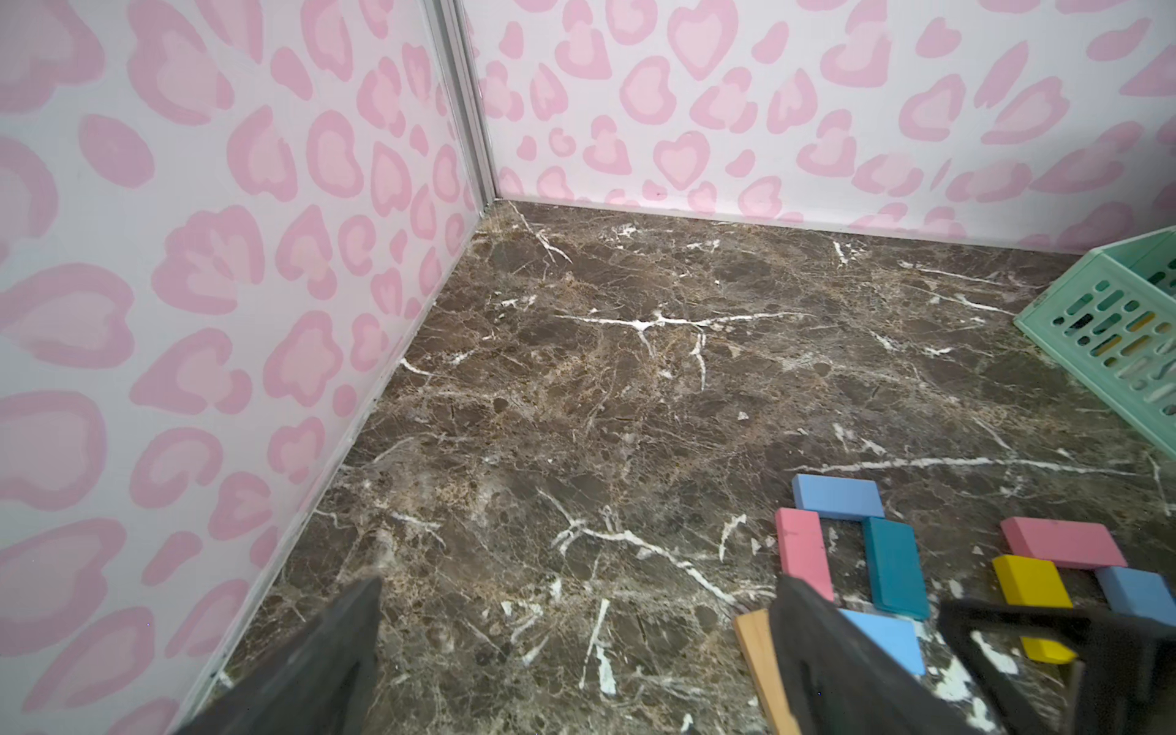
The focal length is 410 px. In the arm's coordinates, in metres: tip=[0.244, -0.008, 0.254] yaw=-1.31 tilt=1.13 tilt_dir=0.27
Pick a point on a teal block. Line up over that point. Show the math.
Teal block: pixel (892, 549)
Spot straight below the gripper: (579, 670)
Gap right in the image ~ 0.233 m
Gap up in the image ~ 0.067 m
Image right, in the arm's axes = (cos(yaw), sin(yaw)) = (cos(-1.31), sin(-1.31)) = (0.258, -0.966)
Image up, in the arm's axes = (-sin(yaw), cos(yaw)) = (0.966, 0.258)
Move = gap right * image right + gap up * image up = 0.233 * (0.258, -0.966) + 0.067 * (0.966, 0.258) = (0.125, -0.208) m
Target = tip + move = (0.244, -0.008) + (0.125, -0.208) = (0.369, -0.216) m
Distance to move = sqrt(0.125**2 + (-0.208)**2) = 0.243 m
Lined up already (within 0.02 m)? 0.243 >= 0.02, so no
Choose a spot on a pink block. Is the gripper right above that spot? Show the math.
Pink block: pixel (798, 524)
Spot straight below the gripper: (579, 670)
Gap right in the image ~ 0.172 m
Gap up in the image ~ 0.086 m
Image right, in the arm's axes = (cos(yaw), sin(yaw)) = (cos(-1.31), sin(-1.31)) = (0.258, -0.966)
Image up, in the arm's axes = (-sin(yaw), cos(yaw)) = (0.966, 0.258)
Move = gap right * image right + gap up * image up = 0.172 * (0.258, -0.966) + 0.086 * (0.966, 0.258) = (0.127, -0.144) m
Target = tip + move = (0.244, -0.008) + (0.127, -0.144) = (0.371, -0.152) m
Distance to move = sqrt(0.127**2 + (-0.144)**2) = 0.192 m
Lined up (within 0.02 m)? 0.192 >= 0.02, so no
